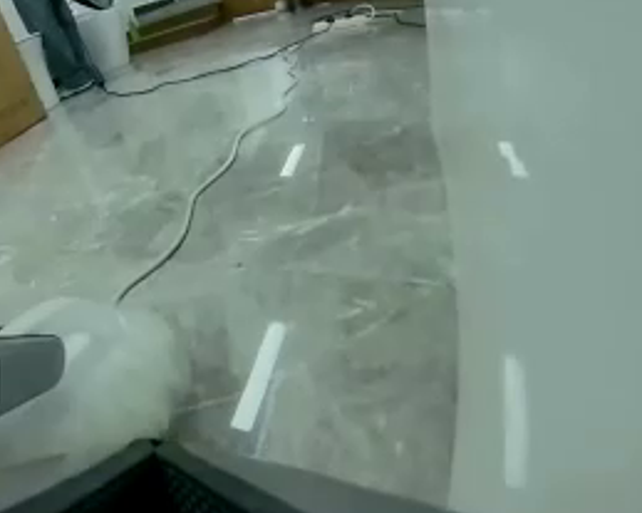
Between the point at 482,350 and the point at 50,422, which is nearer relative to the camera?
the point at 50,422

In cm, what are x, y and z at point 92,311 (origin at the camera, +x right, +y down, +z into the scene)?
(-12.9, 3.3, 18.8)

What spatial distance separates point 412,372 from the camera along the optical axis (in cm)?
29.1

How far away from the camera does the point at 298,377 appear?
289 millimetres

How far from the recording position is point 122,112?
1.038 m

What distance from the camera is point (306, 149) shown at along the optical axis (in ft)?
1.983

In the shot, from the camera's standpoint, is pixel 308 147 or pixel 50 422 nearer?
pixel 50 422

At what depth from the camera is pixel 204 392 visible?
0.910 feet

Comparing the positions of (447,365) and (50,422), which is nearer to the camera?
(50,422)

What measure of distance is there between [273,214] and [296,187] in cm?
6.7

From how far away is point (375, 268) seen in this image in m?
0.381

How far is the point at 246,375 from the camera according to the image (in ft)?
0.955

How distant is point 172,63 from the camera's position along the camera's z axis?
162.6 centimetres

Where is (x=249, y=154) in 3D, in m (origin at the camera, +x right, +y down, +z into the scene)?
(-0.112, -0.171, 0.618)

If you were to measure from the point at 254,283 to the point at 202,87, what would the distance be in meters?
0.930

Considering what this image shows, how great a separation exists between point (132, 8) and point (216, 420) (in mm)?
4077

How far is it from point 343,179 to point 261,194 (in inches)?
4.36

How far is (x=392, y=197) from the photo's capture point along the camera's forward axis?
47.7cm

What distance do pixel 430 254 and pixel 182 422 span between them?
27.8 cm

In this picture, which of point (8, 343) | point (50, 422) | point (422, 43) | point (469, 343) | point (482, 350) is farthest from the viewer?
point (422, 43)

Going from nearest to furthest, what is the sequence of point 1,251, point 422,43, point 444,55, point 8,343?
point 8,343 → point 444,55 → point 1,251 → point 422,43

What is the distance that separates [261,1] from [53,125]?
7.276 feet

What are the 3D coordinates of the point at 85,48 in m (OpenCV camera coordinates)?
(-1.245, -1.258, 1.702)
